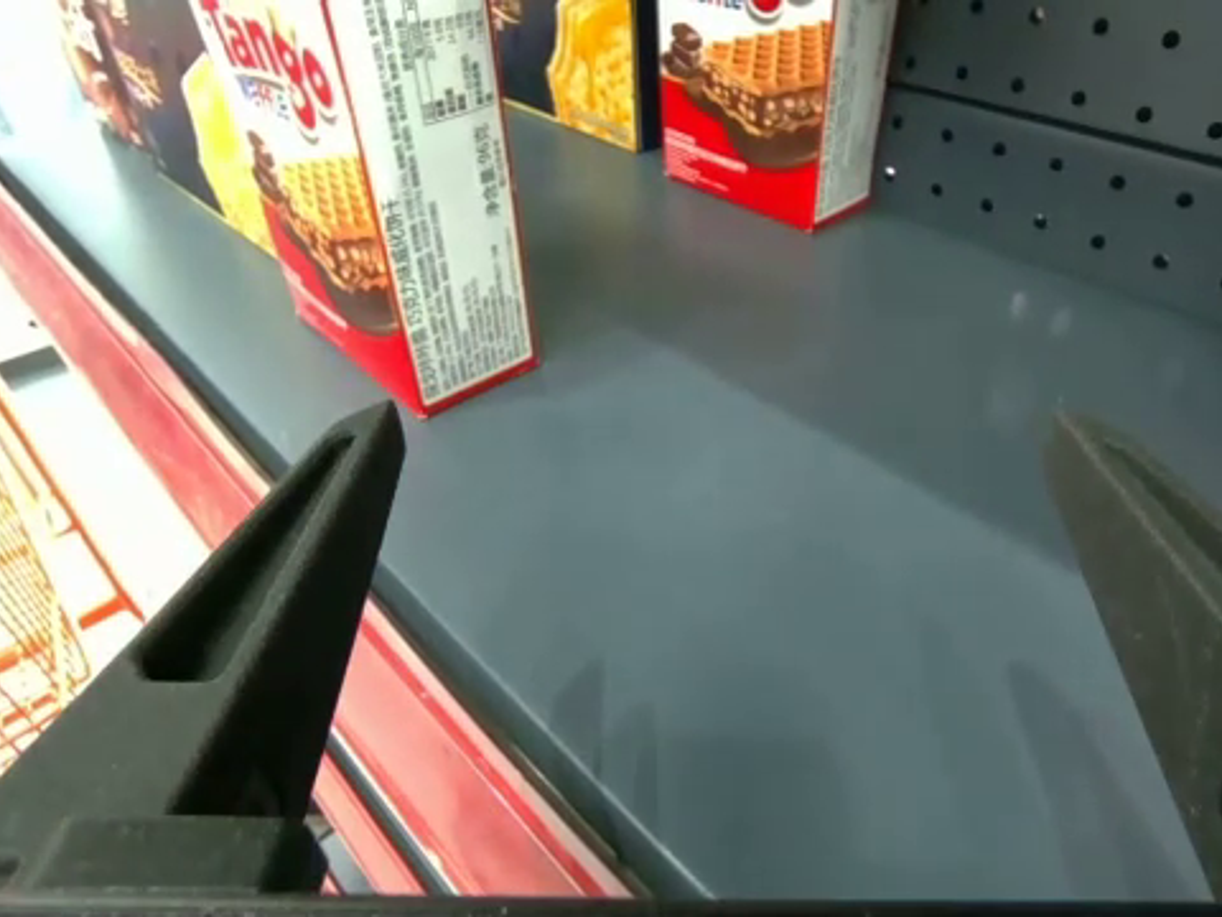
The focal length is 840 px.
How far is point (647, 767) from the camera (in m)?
0.201
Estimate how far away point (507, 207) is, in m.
0.271
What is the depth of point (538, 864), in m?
0.194
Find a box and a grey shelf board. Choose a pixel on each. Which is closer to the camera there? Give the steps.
Box: at (770, 62), depth ≈ 37.8 cm
Grey shelf board: at (731, 582), depth ≈ 24.5 cm
Depths: 24.5 < 37.8
Closer to the camera: grey shelf board
